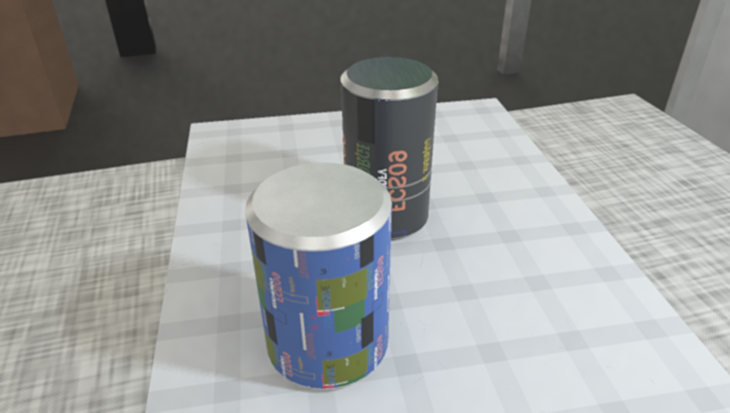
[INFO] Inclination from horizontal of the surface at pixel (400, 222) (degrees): 90
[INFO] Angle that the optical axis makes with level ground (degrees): 36
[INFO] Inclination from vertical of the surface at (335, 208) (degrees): 90
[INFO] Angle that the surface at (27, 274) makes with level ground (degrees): 0
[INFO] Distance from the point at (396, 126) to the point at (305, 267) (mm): 142
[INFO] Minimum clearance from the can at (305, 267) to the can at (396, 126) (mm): 66
